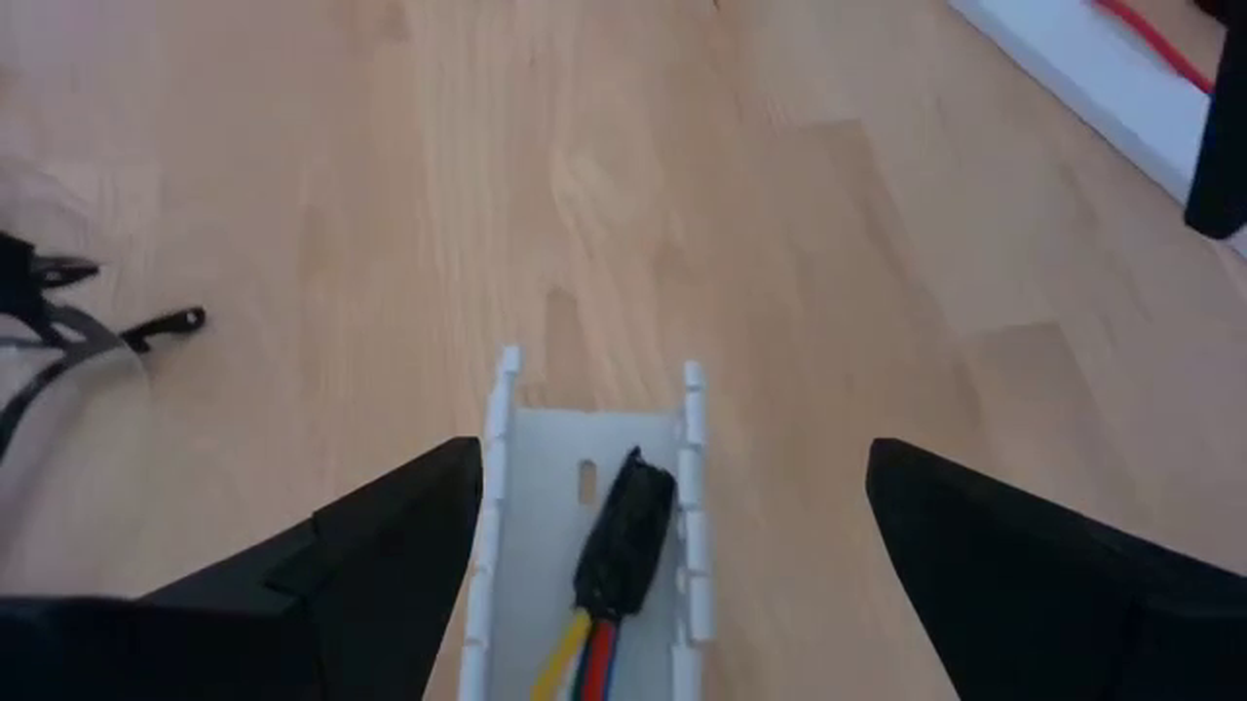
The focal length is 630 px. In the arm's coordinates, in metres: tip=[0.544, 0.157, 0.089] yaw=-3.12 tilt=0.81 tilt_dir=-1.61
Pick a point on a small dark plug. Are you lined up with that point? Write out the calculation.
Small dark plug: pixel (628, 526)
Going straight down, the gripper lands at: (651, 534)
Gap right in the image ~ -0.006 m
Gap up in the image ~ 0.002 m
Image right, in the arm's axes = (cos(yaw), sin(yaw)) = (cos(-3.12), sin(-3.12)) = (-1.000, -0.022)
Image up, in the arm's axes = (-sin(yaw), cos(yaw)) = (0.022, -1.000)
Move = gap right * image right + gap up * image up = -0.006 * (-1.000, -0.022) + 0.002 * (0.022, -1.000) = (0.006, -0.002) m
Goal = tip + move = (0.544, 0.157) + (0.006, -0.002) = (0.550, 0.155) m
Distance to move = sqrt(0.006**2 + (-0.002)**2) = 0.006 m
Lined up (within 0.02 m)? 0.006 < 0.02, so yes
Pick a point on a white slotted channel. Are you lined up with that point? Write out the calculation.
White slotted channel: pixel (591, 439)
Going straight down, the gripper lands at: (651, 534)
Gap right in the image ~ -0.016 m
Gap up in the image ~ 0.028 m
Image right, in the arm's axes = (cos(yaw), sin(yaw)) = (cos(-3.12), sin(-3.12)) = (-1.000, -0.022)
Image up, in the arm's axes = (-sin(yaw), cos(yaw)) = (0.022, -1.000)
Move = gap right * image right + gap up * image up = -0.016 * (-1.000, -0.022) + 0.028 * (0.022, -1.000) = (0.017, -0.028) m
Goal = tip + move = (0.544, 0.157) + (0.017, -0.028) = (0.561, 0.129) m
Distance to move = sqrt(0.017**2 + (-0.028)**2) = 0.033 m
Lined up (within 0.02 m)? 0.033 >= 0.02, so no
